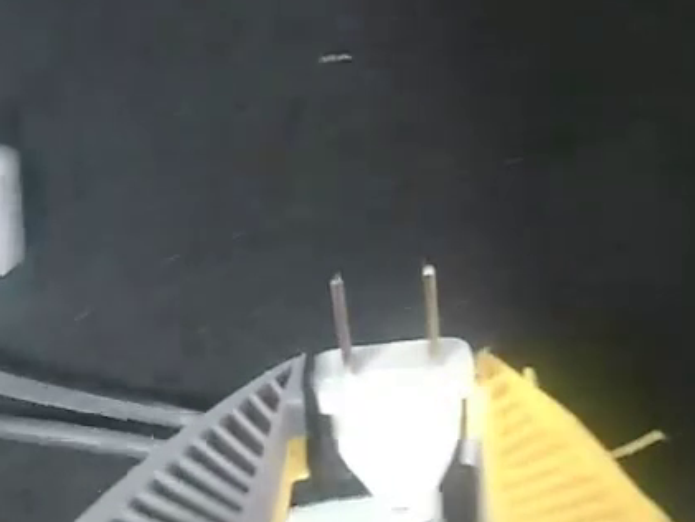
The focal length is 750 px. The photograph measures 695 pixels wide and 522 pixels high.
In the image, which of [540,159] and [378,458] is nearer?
[378,458]

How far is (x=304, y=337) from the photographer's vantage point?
0.196 meters

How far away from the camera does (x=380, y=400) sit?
0.125 meters

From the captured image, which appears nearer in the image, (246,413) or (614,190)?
(246,413)

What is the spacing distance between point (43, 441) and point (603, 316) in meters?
0.152

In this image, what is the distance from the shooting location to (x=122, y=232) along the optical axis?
187mm

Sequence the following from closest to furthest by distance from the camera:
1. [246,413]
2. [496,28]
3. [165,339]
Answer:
[246,413]
[496,28]
[165,339]

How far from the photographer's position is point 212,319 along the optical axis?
0.194 m

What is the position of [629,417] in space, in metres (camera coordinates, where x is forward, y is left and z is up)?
(0.202, -0.078, -0.043)

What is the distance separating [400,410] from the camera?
125mm

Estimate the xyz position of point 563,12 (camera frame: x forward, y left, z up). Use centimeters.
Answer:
(16.7, -4.9, 5.6)

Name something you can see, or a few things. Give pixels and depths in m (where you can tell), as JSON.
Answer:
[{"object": "black bench", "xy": [682, 81], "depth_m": 0.171}, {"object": "two-prong plug", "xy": [393, 422], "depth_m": 0.126}, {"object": "prongs", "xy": [430, 313]}]

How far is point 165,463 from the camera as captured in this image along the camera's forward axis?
10.1 centimetres

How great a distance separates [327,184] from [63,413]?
9.4 centimetres

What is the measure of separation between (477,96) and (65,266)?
108 millimetres

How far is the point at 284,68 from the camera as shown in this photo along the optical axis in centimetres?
17.3

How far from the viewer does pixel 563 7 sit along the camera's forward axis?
0.166m
